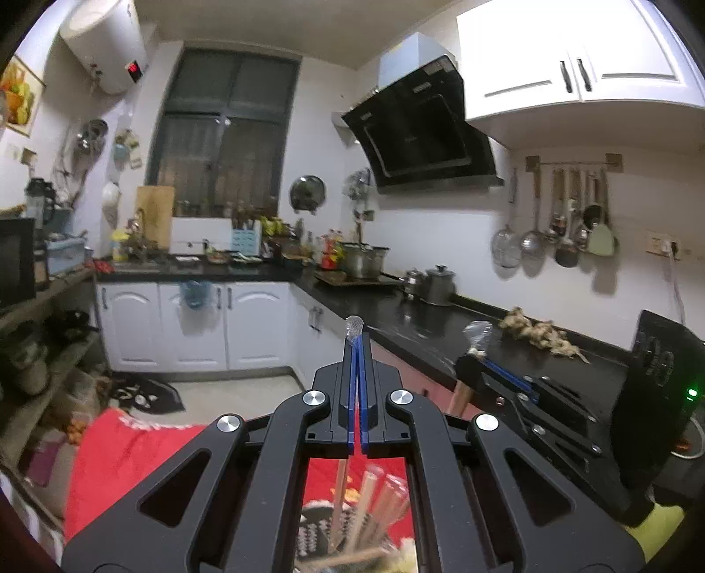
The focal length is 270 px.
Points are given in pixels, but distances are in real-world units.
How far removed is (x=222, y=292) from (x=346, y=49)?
2239 mm

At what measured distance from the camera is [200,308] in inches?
55.33

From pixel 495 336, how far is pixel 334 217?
1.74 meters

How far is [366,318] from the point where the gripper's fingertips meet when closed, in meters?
0.80

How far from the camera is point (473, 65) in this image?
693 millimetres

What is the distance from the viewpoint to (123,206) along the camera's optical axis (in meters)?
1.42

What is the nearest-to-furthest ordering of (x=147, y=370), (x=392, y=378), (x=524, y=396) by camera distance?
(x=392, y=378) → (x=524, y=396) → (x=147, y=370)

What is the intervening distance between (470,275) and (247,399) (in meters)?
1.41

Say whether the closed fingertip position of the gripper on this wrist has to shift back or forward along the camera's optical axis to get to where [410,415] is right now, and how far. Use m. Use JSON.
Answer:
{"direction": "back", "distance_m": 0.059}

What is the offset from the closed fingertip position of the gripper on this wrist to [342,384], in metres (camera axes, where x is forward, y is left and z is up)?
(-0.040, 0.003, -0.002)

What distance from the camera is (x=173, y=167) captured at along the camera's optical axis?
170.5 centimetres

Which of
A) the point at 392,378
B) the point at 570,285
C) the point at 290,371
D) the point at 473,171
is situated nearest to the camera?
the point at 392,378

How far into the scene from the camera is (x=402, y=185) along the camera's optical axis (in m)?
1.45

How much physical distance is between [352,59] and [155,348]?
9.220ft

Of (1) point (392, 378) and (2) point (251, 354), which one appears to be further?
(2) point (251, 354)

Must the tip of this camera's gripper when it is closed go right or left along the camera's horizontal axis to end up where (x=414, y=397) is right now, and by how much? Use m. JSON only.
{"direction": "right", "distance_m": 0.020}

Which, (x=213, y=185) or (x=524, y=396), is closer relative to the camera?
(x=524, y=396)

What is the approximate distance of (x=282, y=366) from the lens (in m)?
1.73

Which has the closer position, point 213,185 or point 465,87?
point 465,87

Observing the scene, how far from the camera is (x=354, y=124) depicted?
144.7 centimetres

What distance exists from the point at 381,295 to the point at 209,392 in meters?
1.20

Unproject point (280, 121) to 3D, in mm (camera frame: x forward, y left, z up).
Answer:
(2000, 613, 1370)

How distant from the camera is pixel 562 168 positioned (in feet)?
2.37

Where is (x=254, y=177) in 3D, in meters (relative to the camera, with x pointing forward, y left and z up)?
(2.014, 0.803, 0.844)

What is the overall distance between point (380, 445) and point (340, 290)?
4.060ft

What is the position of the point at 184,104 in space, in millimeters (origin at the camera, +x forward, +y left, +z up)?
(1593, 1407, 1483)

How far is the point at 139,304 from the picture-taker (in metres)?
1.21
